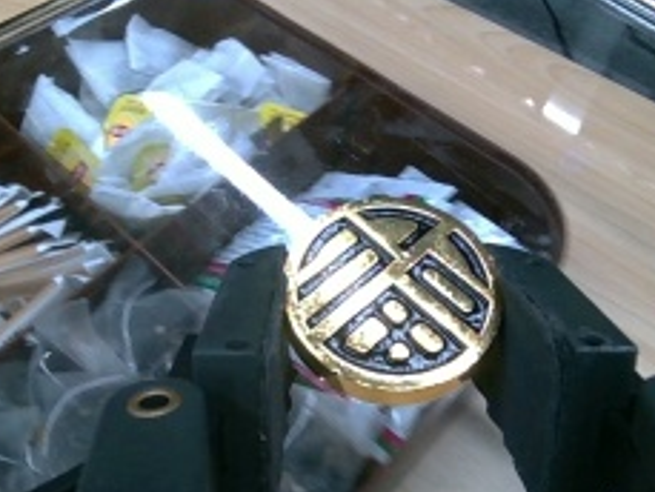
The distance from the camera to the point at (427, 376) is 8.6 cm.
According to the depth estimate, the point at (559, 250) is 22.6 cm from the camera.
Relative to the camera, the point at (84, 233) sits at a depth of 25.7 cm.
